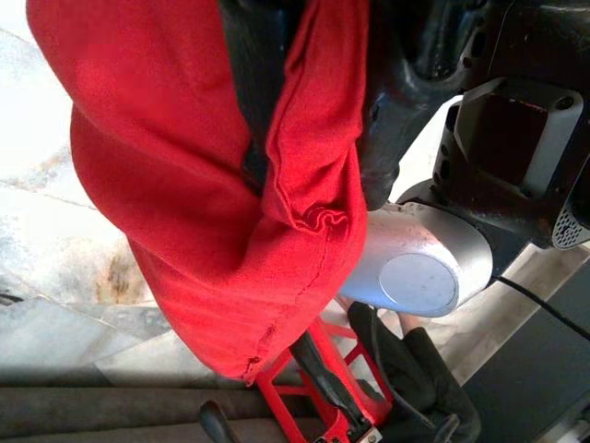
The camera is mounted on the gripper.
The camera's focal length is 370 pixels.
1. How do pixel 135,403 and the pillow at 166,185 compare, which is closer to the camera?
the pillow at 166,185
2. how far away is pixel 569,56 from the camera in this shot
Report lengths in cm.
16.4 cm
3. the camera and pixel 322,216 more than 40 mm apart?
yes
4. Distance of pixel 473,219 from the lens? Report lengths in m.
0.264 m
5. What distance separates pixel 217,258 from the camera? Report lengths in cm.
9.4 cm
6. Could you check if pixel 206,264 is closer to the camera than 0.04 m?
no
